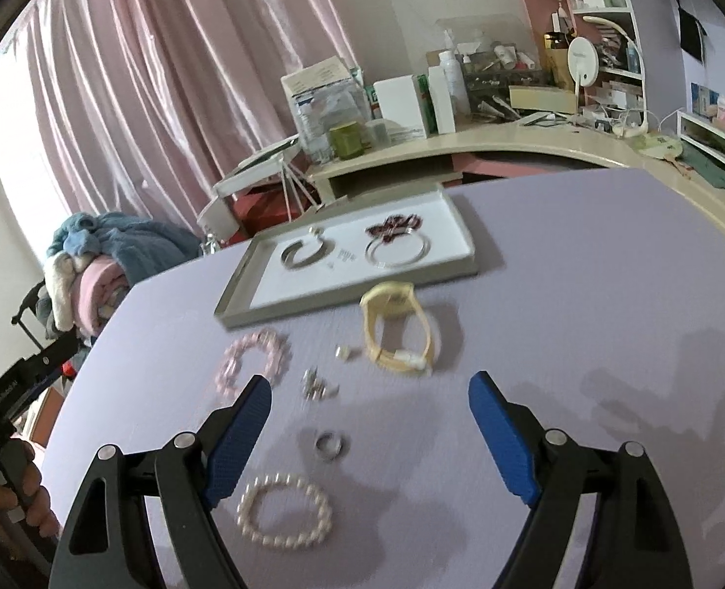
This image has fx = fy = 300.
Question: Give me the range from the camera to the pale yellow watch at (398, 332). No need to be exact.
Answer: 26 centimetres

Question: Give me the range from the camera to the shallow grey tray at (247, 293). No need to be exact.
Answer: 38 centimetres

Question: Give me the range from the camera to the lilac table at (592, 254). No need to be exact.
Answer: 25 centimetres

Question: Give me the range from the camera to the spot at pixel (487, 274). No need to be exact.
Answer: 28 centimetres

